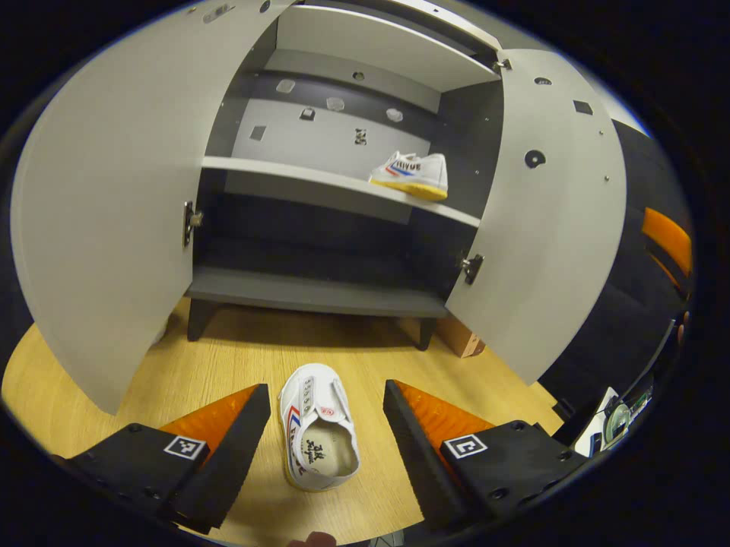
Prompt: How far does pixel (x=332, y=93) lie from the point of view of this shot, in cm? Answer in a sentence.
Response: The depth of pixel (x=332, y=93) is 44.6 centimetres.

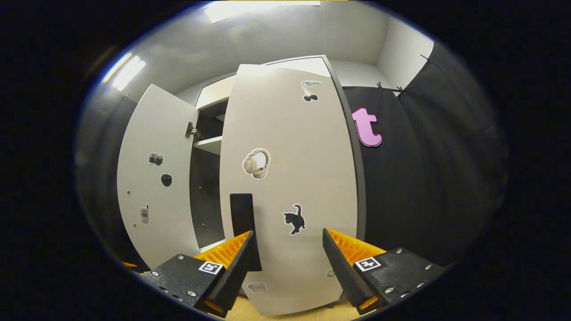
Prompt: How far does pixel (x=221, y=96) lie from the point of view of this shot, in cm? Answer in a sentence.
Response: The depth of pixel (x=221, y=96) is 42.1 centimetres.

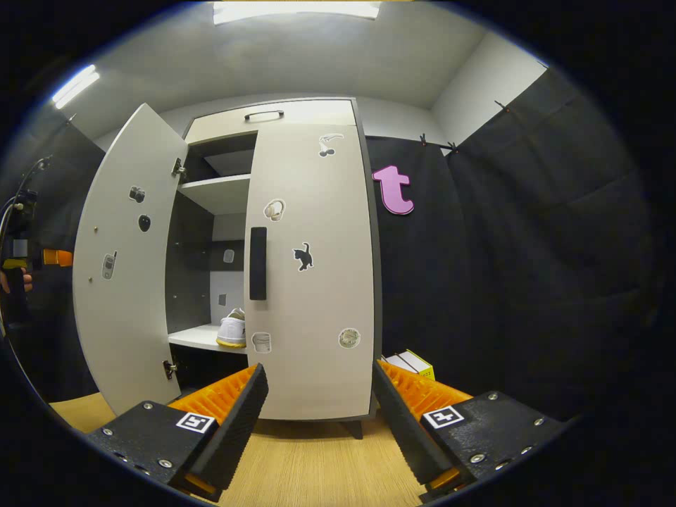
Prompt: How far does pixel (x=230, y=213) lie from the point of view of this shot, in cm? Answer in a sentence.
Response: The depth of pixel (x=230, y=213) is 75.8 centimetres.

